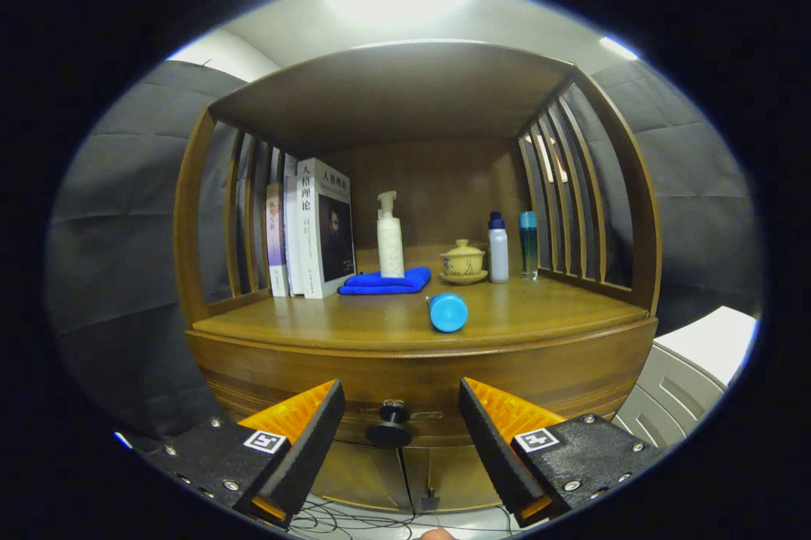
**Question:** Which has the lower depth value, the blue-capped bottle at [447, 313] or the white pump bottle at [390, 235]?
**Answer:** blue-capped bottle

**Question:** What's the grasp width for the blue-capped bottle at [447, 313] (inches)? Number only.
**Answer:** 1.3

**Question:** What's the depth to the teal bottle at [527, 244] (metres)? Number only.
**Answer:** 0.412

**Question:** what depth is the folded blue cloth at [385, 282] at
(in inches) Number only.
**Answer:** 15.4

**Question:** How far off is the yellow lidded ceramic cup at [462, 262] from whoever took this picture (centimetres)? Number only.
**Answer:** 39.9

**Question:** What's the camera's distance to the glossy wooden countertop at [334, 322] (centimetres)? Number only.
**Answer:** 25.5

